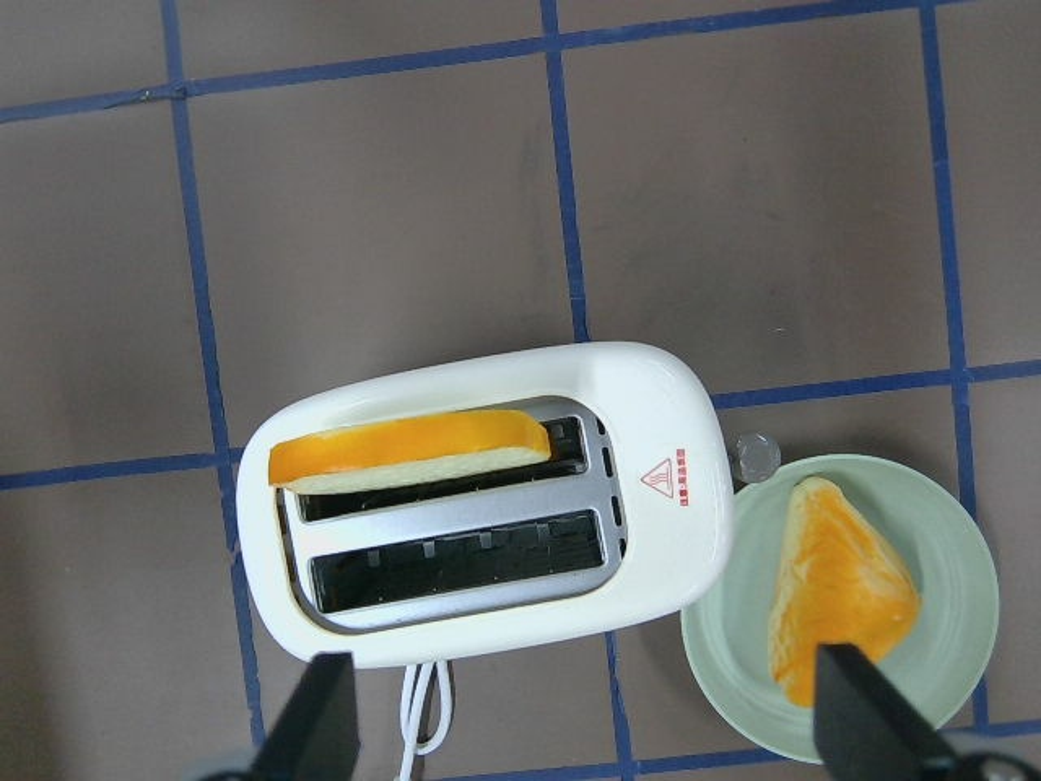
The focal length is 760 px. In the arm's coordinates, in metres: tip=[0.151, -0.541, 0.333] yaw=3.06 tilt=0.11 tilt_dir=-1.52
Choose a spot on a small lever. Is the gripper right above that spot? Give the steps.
Small lever: at (752, 458)
Spot straight below the gripper: (561, 521)
Offset right in the picture: about 0.088 m
Offset up in the picture: about 0.026 m
Picture right, in the arm's axes = (cos(yaw), sin(yaw)) = (cos(3.06), sin(3.06)) = (-0.997, 0.082)
Picture up, in the arm's axes = (-sin(yaw), cos(yaw)) = (-0.082, -0.997)
Move = offset right * picture right + offset up * picture up = 0.088 * (-0.997, 0.082) + 0.026 * (-0.082, -0.997) = (-0.090, -0.019) m
Goal = tip + move = (0.151, -0.541) + (-0.090, -0.019) = (0.061, -0.560) m
Distance to move = sqrt((-0.090)^2 + (-0.019)^2) = 0.092 m
Lined up (within 0.02 m)? 0.092 >= 0.02, so no
